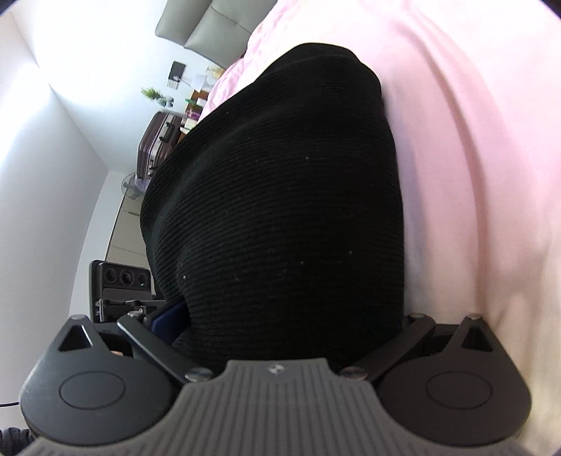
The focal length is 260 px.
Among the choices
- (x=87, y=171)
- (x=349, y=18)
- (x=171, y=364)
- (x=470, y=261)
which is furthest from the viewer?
(x=87, y=171)

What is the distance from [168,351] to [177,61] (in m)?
1.673

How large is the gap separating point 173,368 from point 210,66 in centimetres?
157.5

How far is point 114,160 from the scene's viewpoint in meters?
2.335

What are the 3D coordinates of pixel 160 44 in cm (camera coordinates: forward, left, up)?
(108.7, 69.3, 109.8)

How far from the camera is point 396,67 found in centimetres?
12.1

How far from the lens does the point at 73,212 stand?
205.1 centimetres

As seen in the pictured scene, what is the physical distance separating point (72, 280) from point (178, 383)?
309.7cm

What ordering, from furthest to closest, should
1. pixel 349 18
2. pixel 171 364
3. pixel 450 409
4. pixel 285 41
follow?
1. pixel 285 41
2. pixel 349 18
3. pixel 171 364
4. pixel 450 409

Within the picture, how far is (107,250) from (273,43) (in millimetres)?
2781

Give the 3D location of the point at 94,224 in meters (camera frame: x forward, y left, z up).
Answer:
(2.366, 2.064, 0.124)

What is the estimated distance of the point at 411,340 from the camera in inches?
2.89

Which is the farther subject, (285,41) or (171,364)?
(285,41)

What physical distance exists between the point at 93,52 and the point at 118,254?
6.727 feet

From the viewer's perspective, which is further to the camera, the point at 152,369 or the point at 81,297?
the point at 81,297

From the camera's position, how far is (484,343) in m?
0.063

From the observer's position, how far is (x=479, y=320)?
0.070 m

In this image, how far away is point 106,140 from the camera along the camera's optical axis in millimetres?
1997

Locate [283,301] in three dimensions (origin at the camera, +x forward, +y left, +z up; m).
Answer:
(0.089, -0.001, -0.023)

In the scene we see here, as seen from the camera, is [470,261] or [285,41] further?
[285,41]

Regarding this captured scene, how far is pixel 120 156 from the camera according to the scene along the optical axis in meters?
2.266

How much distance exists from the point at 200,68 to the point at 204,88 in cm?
13.9

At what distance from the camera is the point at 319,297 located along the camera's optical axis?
8.9 centimetres
